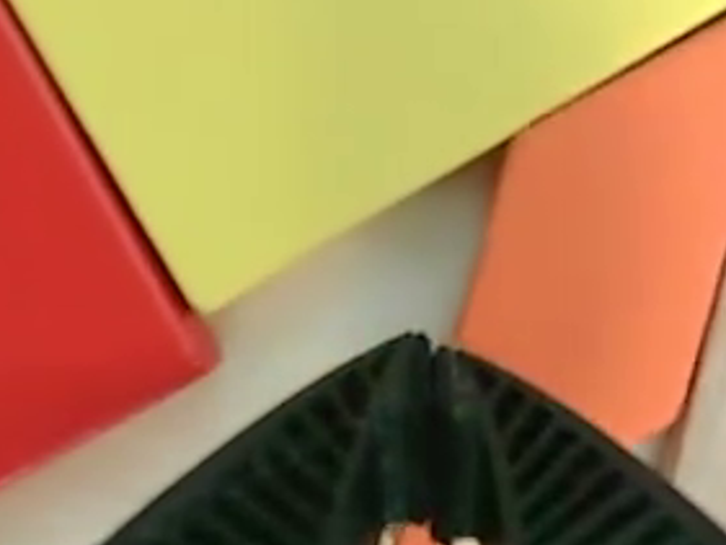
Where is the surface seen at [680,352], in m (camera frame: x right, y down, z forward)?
(0.031, 0.008, 0.111)

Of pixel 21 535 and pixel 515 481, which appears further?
pixel 21 535

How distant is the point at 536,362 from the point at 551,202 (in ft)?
0.05

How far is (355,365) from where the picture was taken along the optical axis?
114 mm

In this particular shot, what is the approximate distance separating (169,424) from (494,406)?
0.117 ft

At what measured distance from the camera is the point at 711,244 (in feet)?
0.36

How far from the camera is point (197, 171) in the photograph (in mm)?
114

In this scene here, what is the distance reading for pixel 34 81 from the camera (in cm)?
11.4

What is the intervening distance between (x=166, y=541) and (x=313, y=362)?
0.03 m

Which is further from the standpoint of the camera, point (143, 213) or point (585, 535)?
point (143, 213)

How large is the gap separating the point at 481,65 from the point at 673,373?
35mm

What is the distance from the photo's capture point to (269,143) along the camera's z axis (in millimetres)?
113

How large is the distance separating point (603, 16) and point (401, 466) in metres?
0.05

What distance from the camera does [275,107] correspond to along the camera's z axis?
112mm

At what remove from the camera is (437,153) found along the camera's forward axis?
0.11 m

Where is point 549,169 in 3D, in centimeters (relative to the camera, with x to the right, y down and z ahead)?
(1.8, -1.0, 11.0)

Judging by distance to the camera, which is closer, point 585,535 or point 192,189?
point 585,535

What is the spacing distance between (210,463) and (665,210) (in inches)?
1.85

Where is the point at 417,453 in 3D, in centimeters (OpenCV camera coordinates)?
(0.5, 1.7, 11.4)

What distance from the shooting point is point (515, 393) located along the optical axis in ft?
0.36

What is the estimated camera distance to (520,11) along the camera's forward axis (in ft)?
0.35
